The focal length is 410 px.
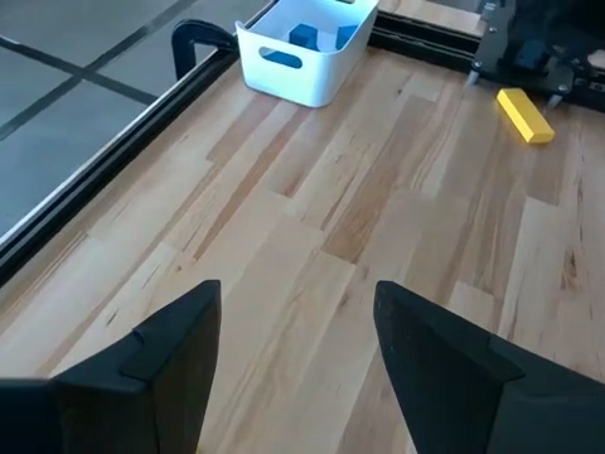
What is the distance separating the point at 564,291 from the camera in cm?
39.5

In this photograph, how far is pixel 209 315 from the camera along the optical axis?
0.09 metres

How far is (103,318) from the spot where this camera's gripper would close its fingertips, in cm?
29.3

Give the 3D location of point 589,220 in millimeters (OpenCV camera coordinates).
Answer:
(298, -7, 451)

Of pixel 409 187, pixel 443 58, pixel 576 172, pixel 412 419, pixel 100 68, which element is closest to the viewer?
pixel 412 419

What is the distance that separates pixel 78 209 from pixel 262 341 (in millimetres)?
234

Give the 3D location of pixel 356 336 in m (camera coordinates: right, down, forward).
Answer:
(0.045, 0.093, 0.353)

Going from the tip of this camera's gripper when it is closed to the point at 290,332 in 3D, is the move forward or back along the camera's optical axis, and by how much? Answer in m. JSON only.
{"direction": "forward", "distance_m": 0.239}

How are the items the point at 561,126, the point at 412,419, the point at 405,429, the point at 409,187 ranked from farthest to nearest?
the point at 561,126
the point at 409,187
the point at 405,429
the point at 412,419

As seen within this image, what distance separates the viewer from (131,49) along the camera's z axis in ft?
6.97

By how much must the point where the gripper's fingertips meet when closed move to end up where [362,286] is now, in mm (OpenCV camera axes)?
(53, 35, 271)

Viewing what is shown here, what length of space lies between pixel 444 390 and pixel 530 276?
37.6 cm

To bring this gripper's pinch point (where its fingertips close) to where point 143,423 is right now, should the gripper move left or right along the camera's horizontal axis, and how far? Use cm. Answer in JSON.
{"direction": "left", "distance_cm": 2.1}

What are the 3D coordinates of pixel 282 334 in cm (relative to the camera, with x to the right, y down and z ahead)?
(-1.7, 9.2, 34.8)

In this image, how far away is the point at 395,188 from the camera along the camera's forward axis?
0.46 metres

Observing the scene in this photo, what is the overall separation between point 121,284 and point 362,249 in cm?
23.0

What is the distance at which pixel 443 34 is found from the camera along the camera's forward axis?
2.057 ft

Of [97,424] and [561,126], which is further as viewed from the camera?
[561,126]

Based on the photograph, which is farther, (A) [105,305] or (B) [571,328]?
(B) [571,328]

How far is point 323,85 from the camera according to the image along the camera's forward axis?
1.643 ft

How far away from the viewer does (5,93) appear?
1835mm

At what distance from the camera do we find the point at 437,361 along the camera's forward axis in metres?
0.08

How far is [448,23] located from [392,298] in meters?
0.70

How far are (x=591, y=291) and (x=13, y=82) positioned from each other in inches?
94.03

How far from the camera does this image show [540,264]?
41.2 centimetres

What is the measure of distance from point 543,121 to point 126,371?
589mm
